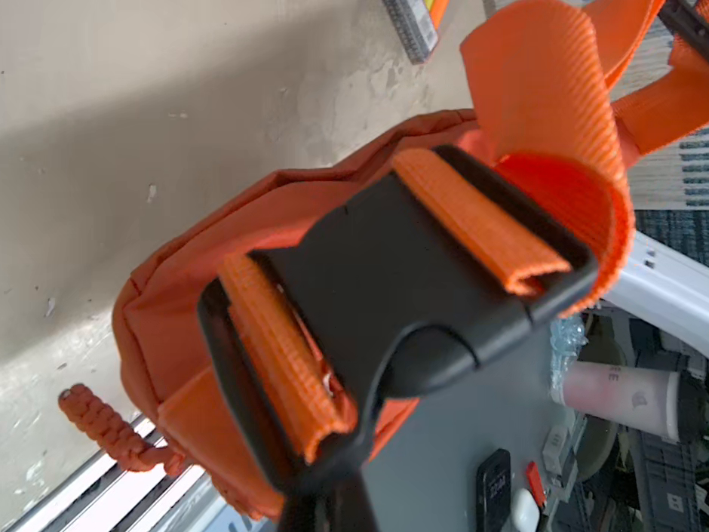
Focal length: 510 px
| larger camera distance pixel (385, 516) or pixel (53, 49) | Pixel (385, 516) |
| larger camera distance pixel (1, 332) or pixel (215, 343) | Pixel (1, 332) |
| larger camera distance pixel (211, 311) or pixel (127, 152) | Pixel (127, 152) |
| pixel (385, 516) to pixel (127, 152) dist | 39.0 centimetres |
